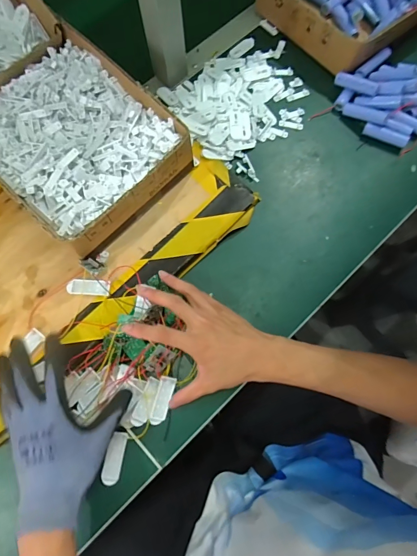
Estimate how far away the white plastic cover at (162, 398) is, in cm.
44.1
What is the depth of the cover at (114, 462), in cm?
42.9
